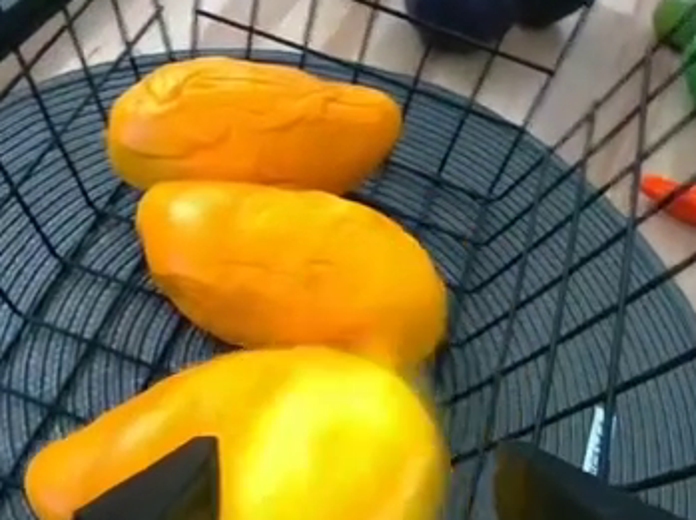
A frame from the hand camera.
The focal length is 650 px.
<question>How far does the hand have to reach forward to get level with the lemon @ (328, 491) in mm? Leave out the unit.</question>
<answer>16</answer>
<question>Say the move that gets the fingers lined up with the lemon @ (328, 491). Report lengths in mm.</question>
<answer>7 left; 14 down</answer>
